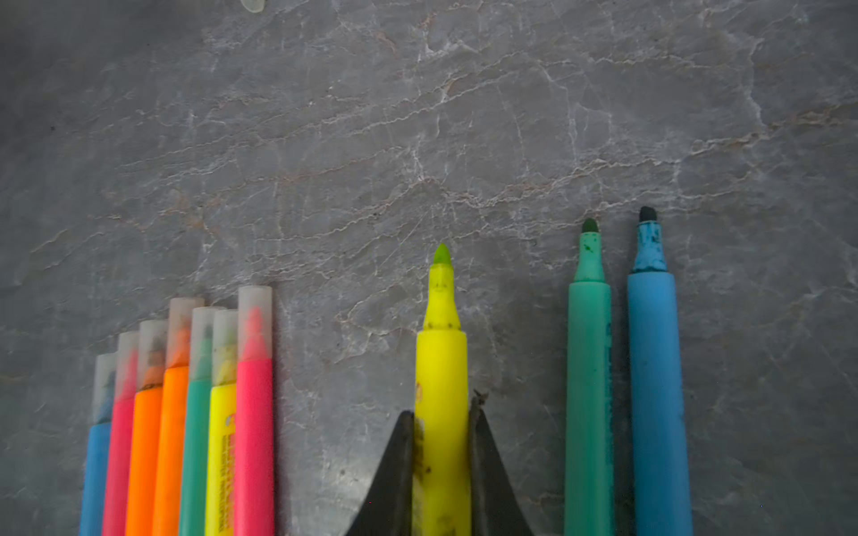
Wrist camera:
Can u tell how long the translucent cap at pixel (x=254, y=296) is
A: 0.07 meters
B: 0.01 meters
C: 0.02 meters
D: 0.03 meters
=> D
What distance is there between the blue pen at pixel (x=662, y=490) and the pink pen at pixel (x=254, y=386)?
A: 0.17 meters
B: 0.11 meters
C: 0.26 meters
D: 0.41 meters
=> A
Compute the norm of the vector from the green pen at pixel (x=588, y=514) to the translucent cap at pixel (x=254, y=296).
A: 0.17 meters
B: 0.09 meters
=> A
